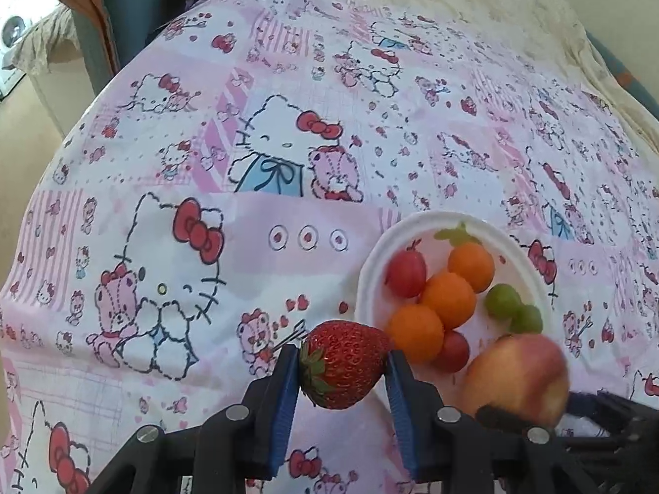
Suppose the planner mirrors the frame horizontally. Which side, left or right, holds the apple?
left
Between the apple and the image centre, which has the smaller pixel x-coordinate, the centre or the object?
the centre
